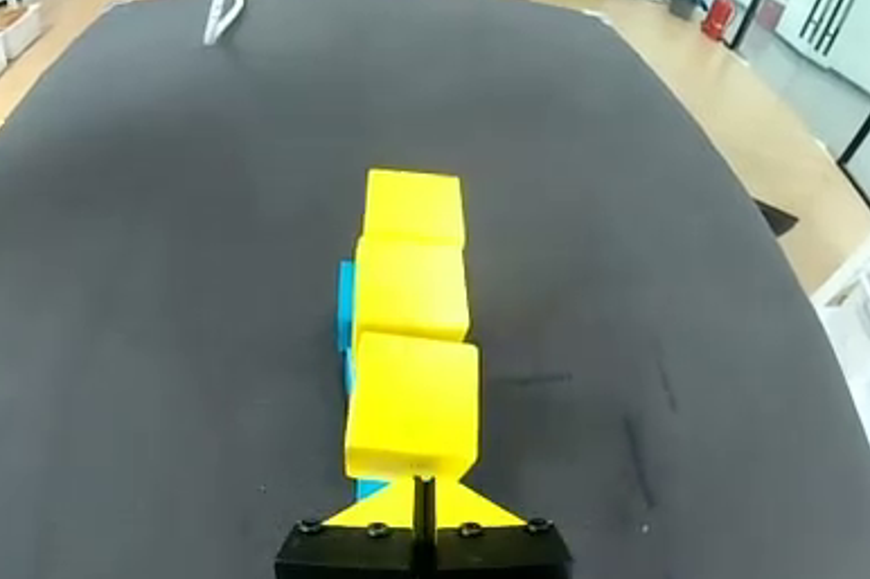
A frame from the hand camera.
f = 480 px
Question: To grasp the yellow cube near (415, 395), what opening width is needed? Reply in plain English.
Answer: The breadth of the yellow cube near (415, 395) is about 3.0 cm.

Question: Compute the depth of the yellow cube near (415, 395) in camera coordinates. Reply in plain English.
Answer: The yellow cube near (415, 395) appears at a camera distance of 11.2 cm.

